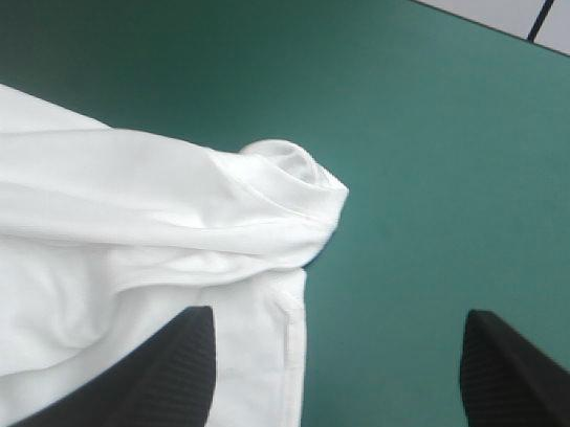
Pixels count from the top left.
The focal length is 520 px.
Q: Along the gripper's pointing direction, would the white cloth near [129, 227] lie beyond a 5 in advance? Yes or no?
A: yes
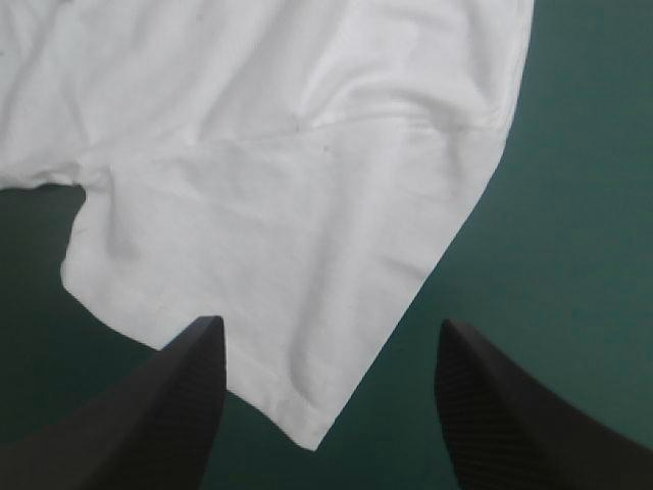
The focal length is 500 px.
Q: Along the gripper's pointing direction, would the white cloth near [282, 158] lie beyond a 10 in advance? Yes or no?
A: no
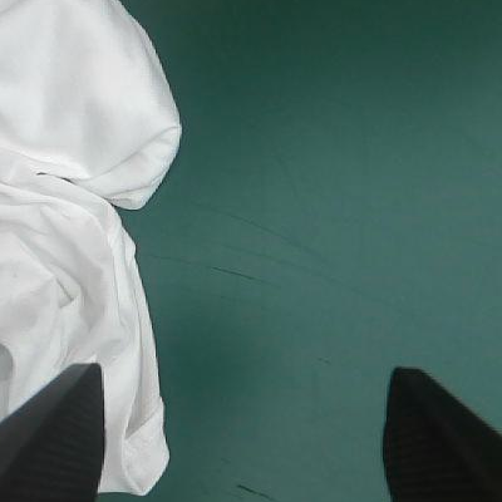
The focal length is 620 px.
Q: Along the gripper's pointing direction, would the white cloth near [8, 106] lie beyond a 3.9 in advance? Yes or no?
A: yes
